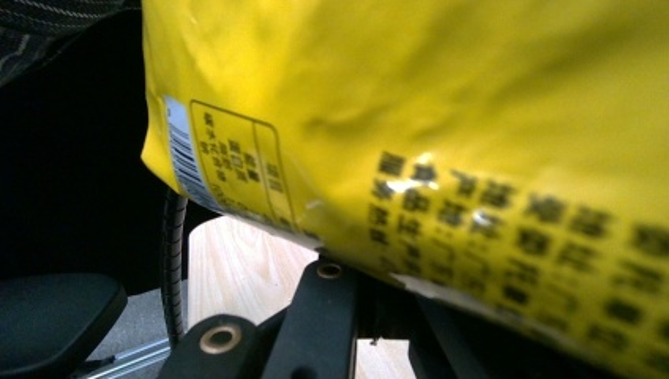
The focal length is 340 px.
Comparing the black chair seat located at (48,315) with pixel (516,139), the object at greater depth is the black chair seat located at (48,315).
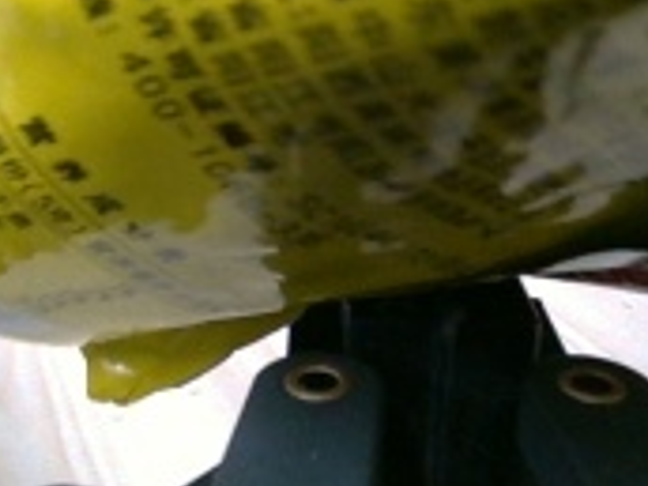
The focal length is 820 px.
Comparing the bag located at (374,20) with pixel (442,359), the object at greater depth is pixel (442,359).
